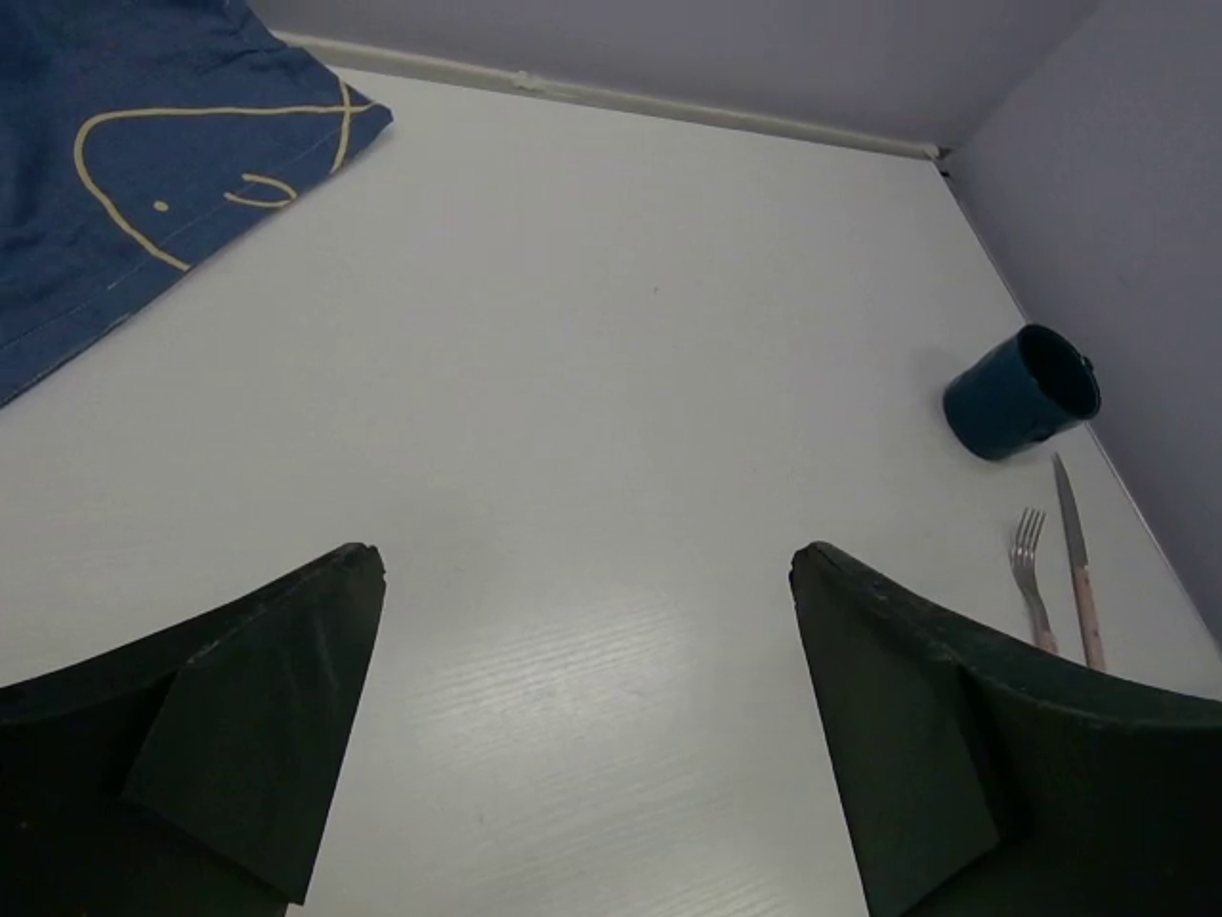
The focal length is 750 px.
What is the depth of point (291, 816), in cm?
10.9
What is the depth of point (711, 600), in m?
0.450
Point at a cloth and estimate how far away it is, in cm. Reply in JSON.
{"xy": [163, 125], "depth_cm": 43.3}
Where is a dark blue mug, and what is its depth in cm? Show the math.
Pixel: (1033, 386)
Opposite edges: (949, 425), (1085, 359)
Size in the image = sqrt((1085 - 949)**2 + (425 - 359)**2) = 151 px
Physical size ~ 11.9 cm
Distance = focal length * physical size / size in the image = 750 * 11.9 / 151 = 59.1 cm
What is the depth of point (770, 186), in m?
0.681
